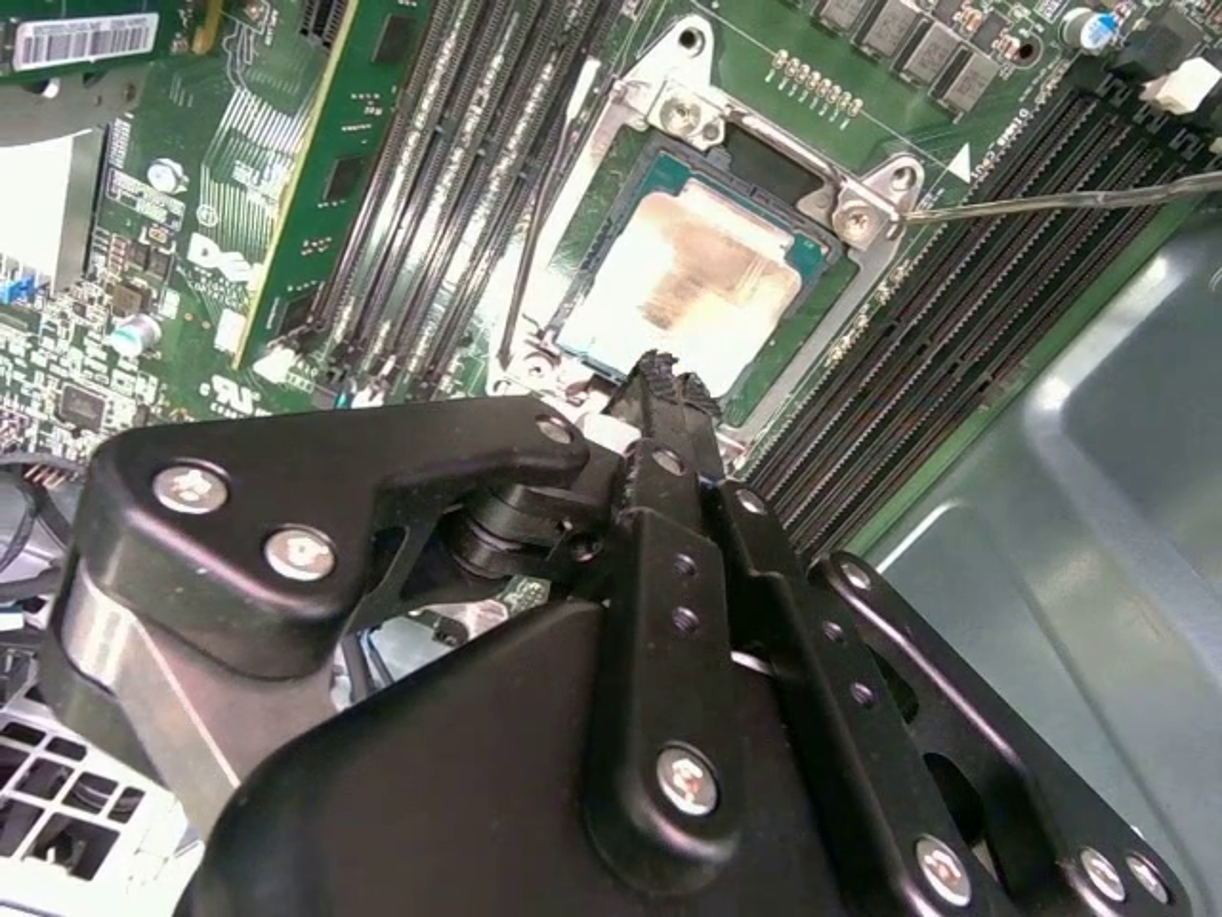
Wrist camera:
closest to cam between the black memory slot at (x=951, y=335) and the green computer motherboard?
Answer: green computer motherboard
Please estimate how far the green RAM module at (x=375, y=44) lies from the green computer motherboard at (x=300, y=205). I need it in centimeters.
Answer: 3.4
